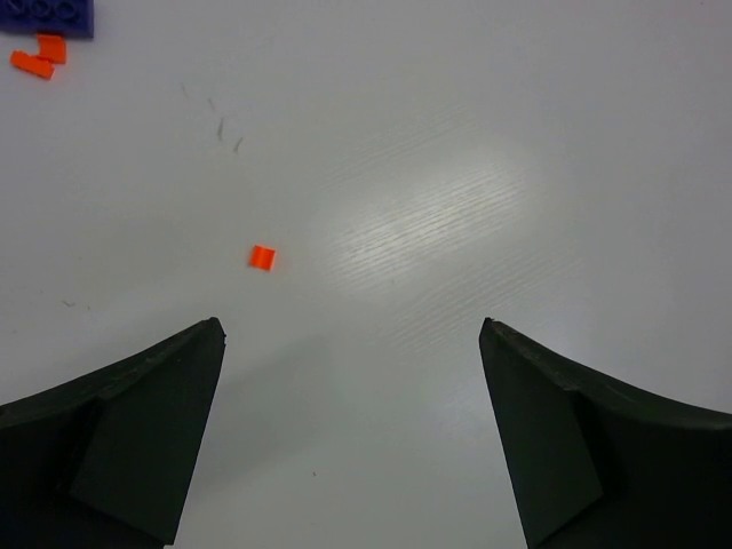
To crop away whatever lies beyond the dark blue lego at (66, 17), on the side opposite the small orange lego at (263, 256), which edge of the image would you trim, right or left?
left
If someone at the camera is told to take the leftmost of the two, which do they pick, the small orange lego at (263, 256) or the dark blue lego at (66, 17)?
the dark blue lego
